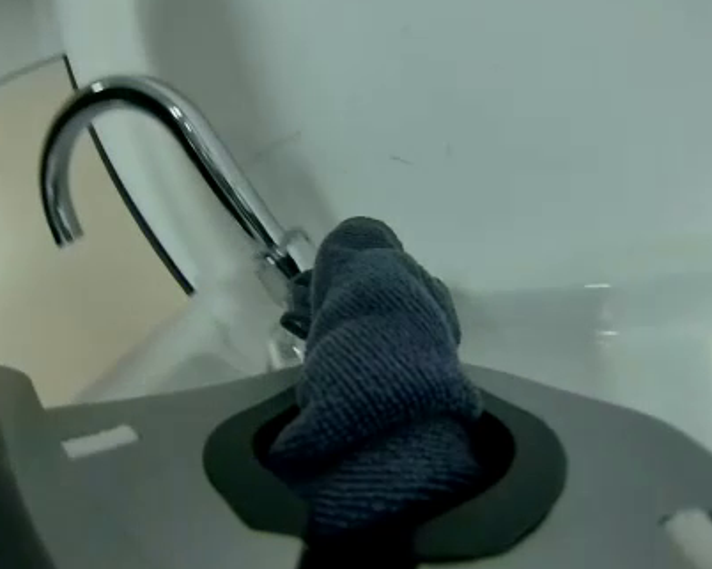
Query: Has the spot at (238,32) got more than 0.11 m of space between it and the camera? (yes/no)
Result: Yes
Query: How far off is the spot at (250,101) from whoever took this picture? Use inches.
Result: 7.2 in, roughly.
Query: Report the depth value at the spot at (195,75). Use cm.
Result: Approximately 19.9 cm.
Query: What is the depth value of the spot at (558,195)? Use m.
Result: Its depth is about 0.102 m.
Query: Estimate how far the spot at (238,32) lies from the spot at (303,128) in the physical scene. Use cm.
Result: That's roughly 9.6 cm.
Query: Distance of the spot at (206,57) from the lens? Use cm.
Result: Maybe 17.6 cm.
